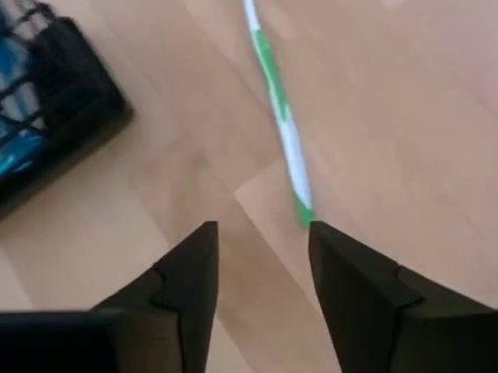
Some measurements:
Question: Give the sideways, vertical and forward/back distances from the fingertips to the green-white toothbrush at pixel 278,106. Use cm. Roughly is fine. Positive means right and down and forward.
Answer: (+1, -2, +11)

